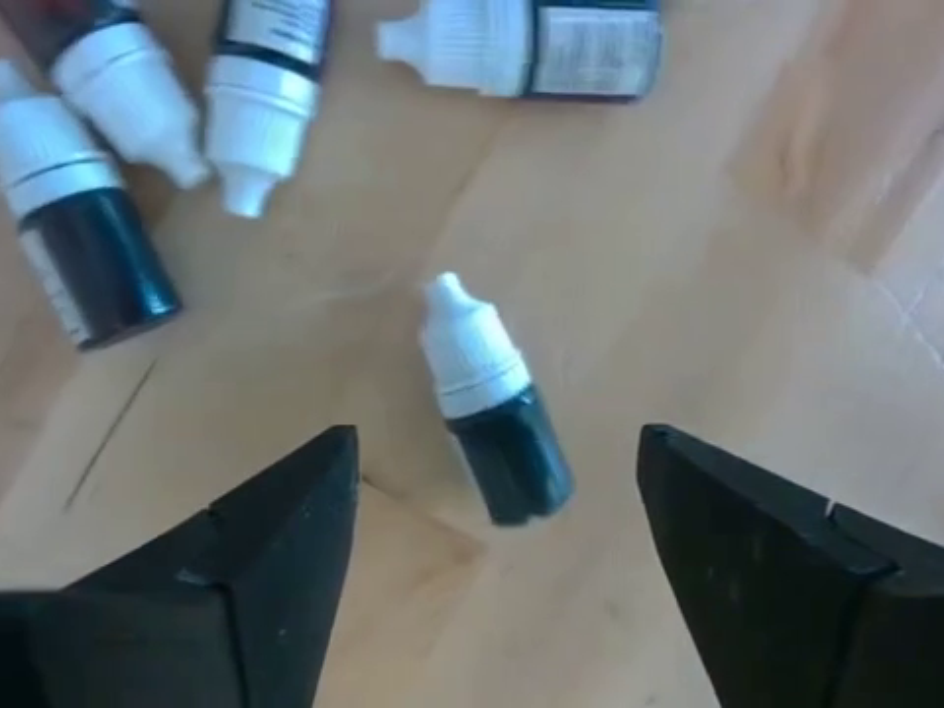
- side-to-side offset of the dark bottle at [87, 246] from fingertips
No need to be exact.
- left by 7 cm
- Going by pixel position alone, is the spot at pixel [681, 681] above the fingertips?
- no
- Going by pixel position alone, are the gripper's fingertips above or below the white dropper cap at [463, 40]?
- below
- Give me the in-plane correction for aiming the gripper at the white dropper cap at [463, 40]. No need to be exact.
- left by 1 cm and up by 7 cm
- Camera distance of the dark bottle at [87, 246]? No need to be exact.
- about 10 cm
